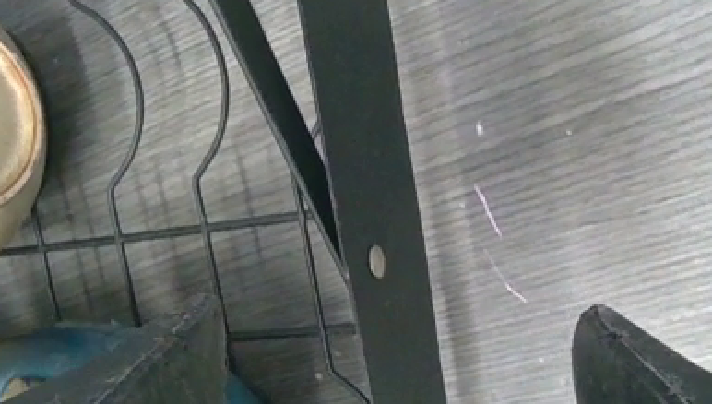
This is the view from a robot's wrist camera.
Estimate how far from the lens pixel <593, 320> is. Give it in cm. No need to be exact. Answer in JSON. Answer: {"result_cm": 13}
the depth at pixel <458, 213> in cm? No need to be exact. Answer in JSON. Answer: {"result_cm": 24}
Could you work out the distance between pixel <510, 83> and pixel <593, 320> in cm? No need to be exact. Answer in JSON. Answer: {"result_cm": 11}
